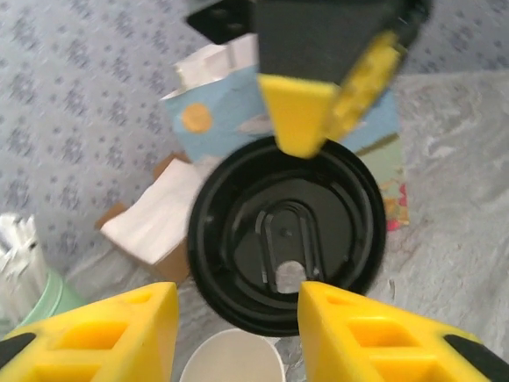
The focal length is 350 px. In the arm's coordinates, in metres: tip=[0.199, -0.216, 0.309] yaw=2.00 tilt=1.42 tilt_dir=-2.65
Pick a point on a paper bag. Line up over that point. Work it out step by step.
Paper bag: pixel (237, 118)
Spot straight below the gripper: below the picture
Gap right in the picture ≈ -0.024 m
Gap up in the picture ≈ 0.234 m
Picture right, in the arm's axes = (cos(yaw), sin(yaw)) = (cos(2.00), sin(2.00)) = (-0.416, 0.909)
Picture up, in the arm's axes = (-sin(yaw), cos(yaw)) = (-0.909, -0.416)
Move = gap right × picture right + gap up × picture up = -0.024 × (-0.416, 0.909) + 0.234 × (-0.909, -0.416) = (-0.203, -0.119) m
Target = tip + move = (0.199, -0.216) + (-0.203, -0.119) = (-0.004, -0.335) m
Distance to move = √((-0.203)² + (-0.119)²) = 0.235 m
Lined up before moving (within 0.02 m)? 0.235 ≥ 0.02, so no
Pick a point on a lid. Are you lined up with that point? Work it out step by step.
Lid: pixel (285, 233)
Spot straight below the gripper: below the picture
Gap right in the picture ≈ 0.008 m
Gap up in the picture ≈ 0.059 m
Picture right, in the arm's axes = (cos(yaw), sin(yaw)) = (cos(2.00), sin(2.00)) = (-0.416, 0.909)
Picture up, in the arm's axes = (-sin(yaw), cos(yaw)) = (-0.909, -0.416)
Move = gap right × picture right + gap up × picture up = 0.008 × (-0.416, 0.909) + 0.059 × (-0.909, -0.416) = (-0.057, -0.017) m
Target = tip + move = (0.199, -0.216) + (-0.057, -0.017) = (0.142, -0.233) m
Distance to move = √((-0.057)² + (-0.017)²) = 0.059 m
Lined up (within 0.02 m)? 0.059 ≥ 0.02, so no
